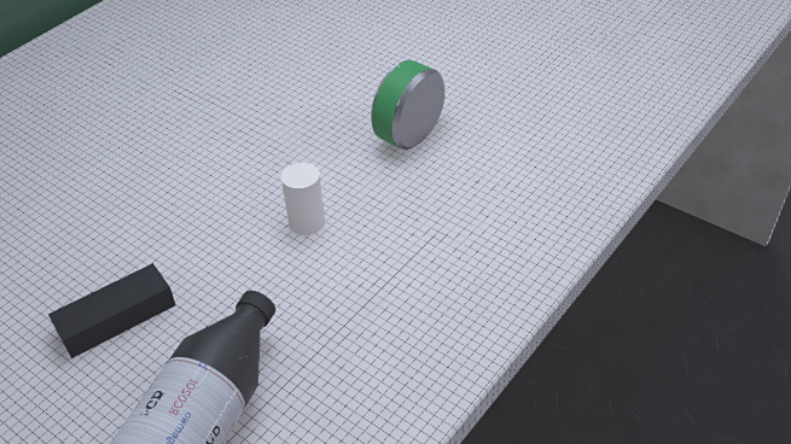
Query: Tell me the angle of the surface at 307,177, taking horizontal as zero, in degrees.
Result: 1
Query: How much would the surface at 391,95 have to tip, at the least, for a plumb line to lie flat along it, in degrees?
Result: 46
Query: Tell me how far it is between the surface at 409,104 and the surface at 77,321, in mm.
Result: 362
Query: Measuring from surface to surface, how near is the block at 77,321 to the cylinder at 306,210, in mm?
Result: 128
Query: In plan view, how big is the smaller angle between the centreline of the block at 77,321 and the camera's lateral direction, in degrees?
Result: 36
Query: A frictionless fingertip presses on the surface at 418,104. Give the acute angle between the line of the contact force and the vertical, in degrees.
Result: 90
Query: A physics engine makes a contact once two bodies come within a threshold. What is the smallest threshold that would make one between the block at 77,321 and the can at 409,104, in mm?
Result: 252
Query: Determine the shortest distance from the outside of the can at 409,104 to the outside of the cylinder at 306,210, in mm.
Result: 96
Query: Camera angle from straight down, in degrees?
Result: 45
